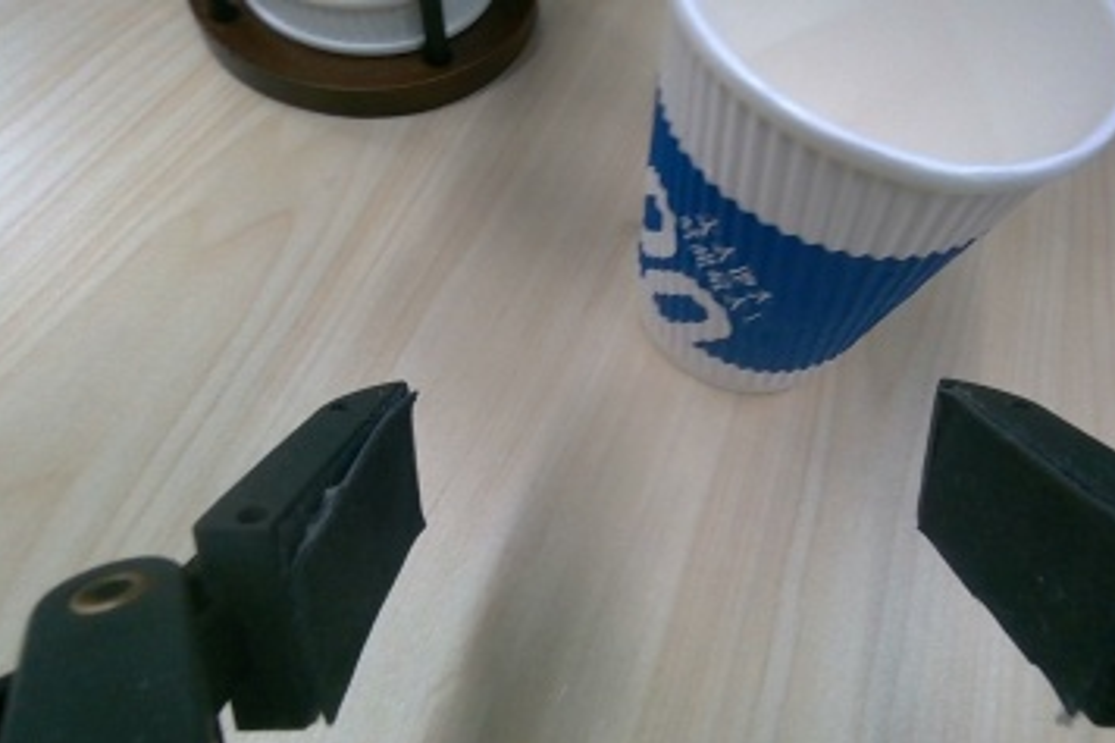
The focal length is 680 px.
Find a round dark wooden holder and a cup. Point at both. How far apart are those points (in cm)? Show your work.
Round dark wooden holder: at (339, 86), depth ≈ 18.9 cm
Cup: at (797, 145), depth ≈ 9.3 cm
Gap across the image ≈ 11.2 cm
Depth gap = 18.9 - 9.3 = 9.6 cm
Distance = √(gap across the image² + depth gap²) = √(11.2² + 9.6²) = 14.8 cm
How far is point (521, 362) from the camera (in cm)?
16.8
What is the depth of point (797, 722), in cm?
13.8
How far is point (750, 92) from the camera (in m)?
0.090
